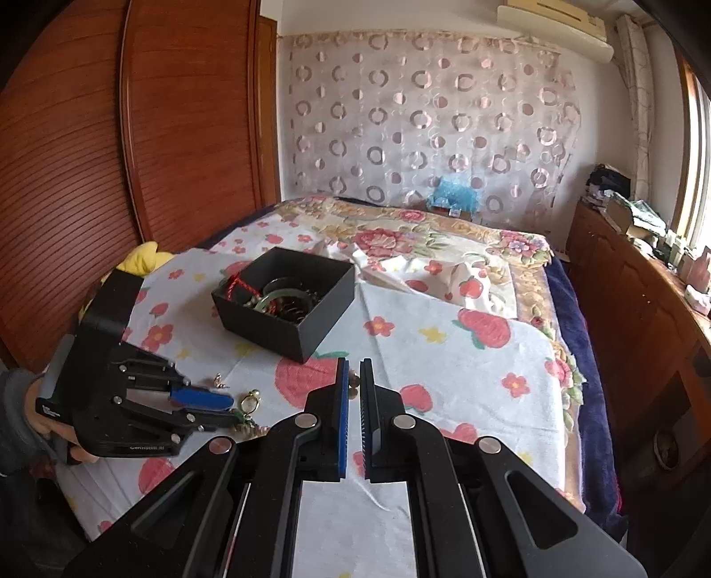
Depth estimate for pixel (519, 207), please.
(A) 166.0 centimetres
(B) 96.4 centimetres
(A) 166.0 centimetres
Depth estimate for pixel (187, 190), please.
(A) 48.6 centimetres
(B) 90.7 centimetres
(B) 90.7 centimetres
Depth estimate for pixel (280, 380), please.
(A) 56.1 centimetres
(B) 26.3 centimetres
(B) 26.3 centimetres
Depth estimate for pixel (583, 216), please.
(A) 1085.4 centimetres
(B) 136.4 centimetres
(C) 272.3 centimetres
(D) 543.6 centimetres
(B) 136.4 centimetres
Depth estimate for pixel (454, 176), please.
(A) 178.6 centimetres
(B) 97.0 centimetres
(A) 178.6 centimetres
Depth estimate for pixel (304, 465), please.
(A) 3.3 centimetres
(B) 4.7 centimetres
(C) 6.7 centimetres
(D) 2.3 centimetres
(C) 6.7 centimetres
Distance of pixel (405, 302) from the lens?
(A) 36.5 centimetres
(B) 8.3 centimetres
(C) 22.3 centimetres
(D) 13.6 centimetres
(A) 36.5 centimetres
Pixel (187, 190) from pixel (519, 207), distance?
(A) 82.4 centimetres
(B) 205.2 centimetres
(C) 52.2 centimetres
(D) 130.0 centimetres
(B) 205.2 centimetres
